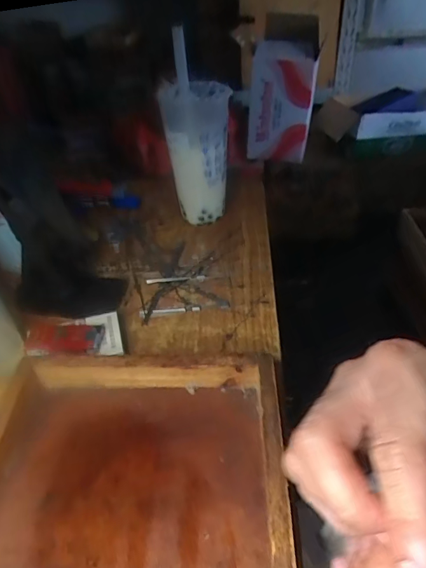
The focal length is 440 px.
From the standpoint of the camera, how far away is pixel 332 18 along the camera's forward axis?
6.164 feet

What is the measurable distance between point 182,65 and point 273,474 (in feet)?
1.36

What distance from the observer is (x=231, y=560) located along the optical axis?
253 millimetres

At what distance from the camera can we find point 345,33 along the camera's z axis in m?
2.01

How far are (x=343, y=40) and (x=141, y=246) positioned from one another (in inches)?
76.90

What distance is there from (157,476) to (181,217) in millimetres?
379

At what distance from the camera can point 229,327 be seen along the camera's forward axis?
447 mm

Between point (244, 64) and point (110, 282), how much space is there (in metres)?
1.59

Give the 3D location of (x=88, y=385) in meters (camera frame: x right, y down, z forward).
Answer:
(-0.099, 0.081, 0.347)

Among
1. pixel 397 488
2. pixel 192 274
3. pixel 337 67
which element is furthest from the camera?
pixel 337 67

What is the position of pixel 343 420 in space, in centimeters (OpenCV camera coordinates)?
(5.3, 5.6, 18.0)

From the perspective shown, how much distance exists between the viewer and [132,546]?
0.26m

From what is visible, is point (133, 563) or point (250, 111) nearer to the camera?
point (133, 563)

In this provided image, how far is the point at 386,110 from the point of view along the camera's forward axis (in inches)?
69.36

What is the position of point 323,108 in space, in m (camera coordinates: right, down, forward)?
(0.481, -0.766, 1.904)

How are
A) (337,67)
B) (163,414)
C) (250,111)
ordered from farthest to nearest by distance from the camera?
1. (337,67)
2. (250,111)
3. (163,414)

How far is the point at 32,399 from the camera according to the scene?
331mm

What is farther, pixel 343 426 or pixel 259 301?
pixel 259 301

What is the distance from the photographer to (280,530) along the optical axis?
240mm

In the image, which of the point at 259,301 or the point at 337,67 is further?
the point at 337,67

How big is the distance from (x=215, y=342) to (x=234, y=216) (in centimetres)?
22.7

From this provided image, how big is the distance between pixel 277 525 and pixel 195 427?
3.73 inches

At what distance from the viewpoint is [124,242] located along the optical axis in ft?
1.84
